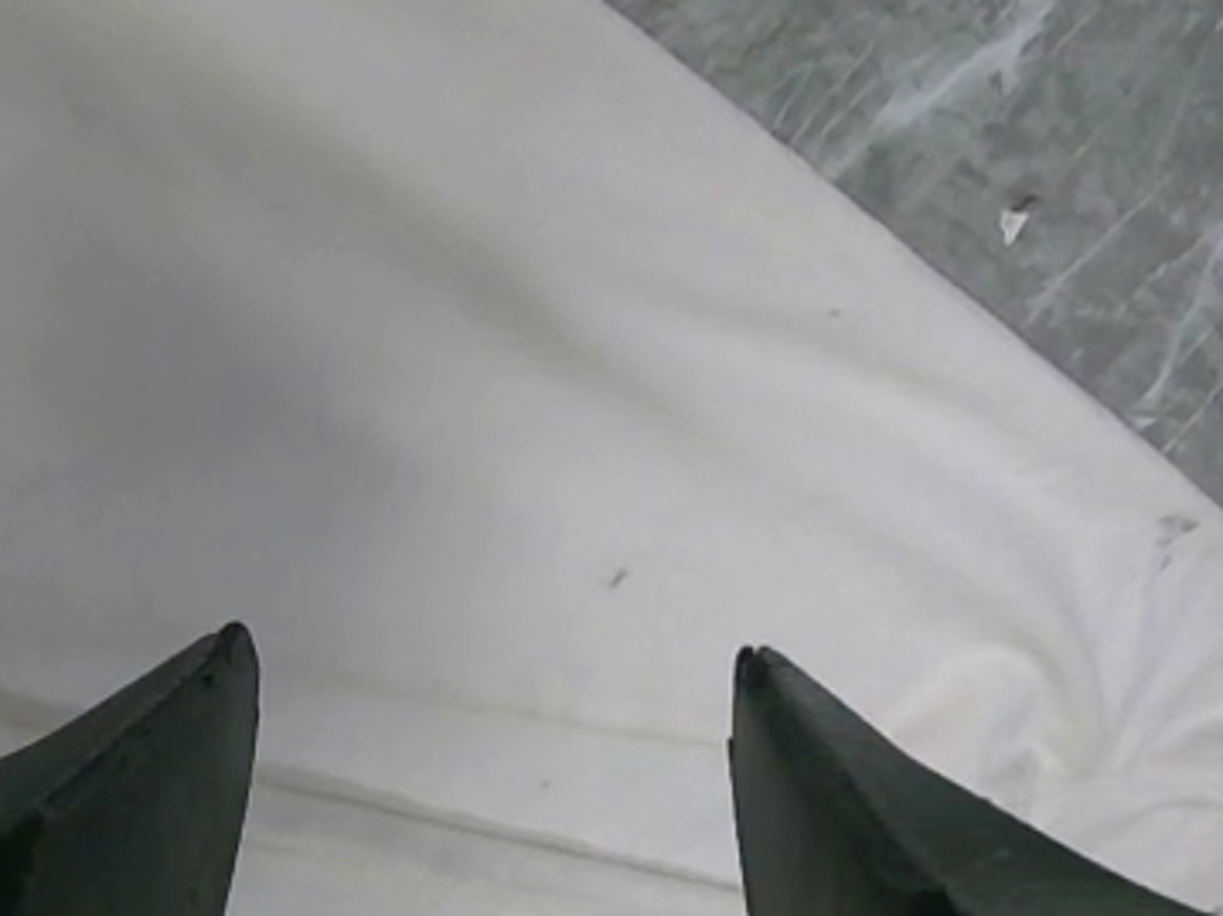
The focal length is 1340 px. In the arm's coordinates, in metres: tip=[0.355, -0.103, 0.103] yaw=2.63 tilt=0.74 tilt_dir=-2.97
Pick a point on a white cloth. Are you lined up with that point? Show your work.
White cloth: pixel (59, 223)
Spot straight below the gripper: (192, 427)
Error right in the picture: about -0.016 m
Error up in the picture: about 0.036 m
Picture right, in the arm's axes = (cos(yaw), sin(yaw)) = (cos(2.63), sin(2.63)) = (-0.872, 0.490)
Picture up, in the arm's axes = (-sin(yaw), cos(yaw)) = (-0.490, -0.872)
Move = error right * picture right + error up * picture up = -0.016 * (-0.872, 0.490) + 0.036 * (-0.490, -0.872) = (-0.004, -0.039) m
Target = tip + move = (0.355, -0.103) + (-0.004, -0.039) = (0.351, -0.142) m
Length of the move = sqrt((-0.004)^2 + (-0.039)^2) = 0.039 m
Lined up (within 0.02 m)? 0.039 >= 0.02, so no
